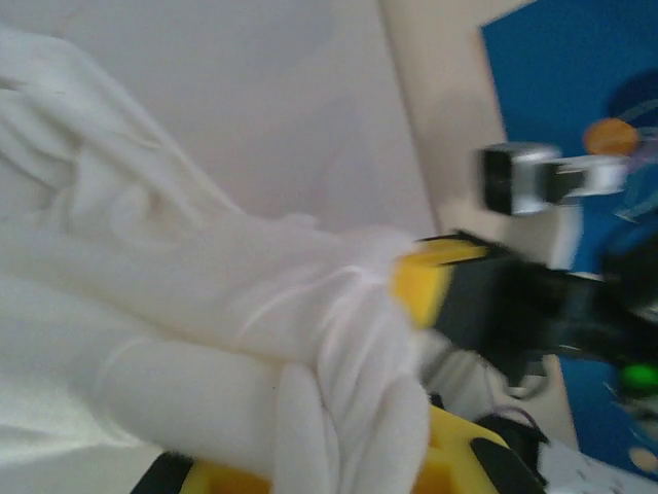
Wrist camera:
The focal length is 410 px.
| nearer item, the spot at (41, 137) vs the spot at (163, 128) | The spot at (41, 137) |
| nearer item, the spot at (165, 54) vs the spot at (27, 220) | The spot at (27, 220) |
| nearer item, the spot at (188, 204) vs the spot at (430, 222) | The spot at (188, 204) |
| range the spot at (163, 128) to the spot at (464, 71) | 0.530 meters |
